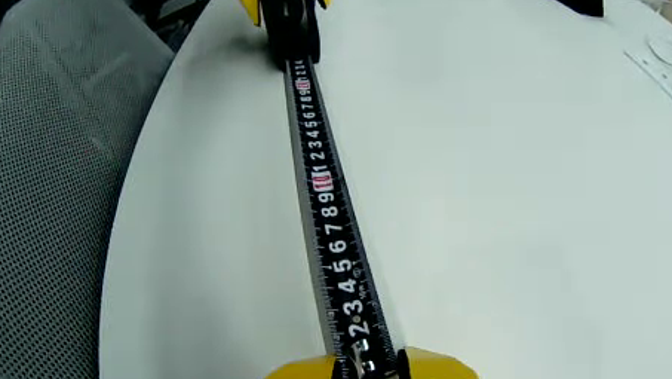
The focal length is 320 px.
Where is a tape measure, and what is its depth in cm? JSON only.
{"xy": [356, 335], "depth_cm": 12.6}
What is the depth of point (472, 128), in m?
0.199
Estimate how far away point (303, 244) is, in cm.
16.0
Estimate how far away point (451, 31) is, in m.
0.282
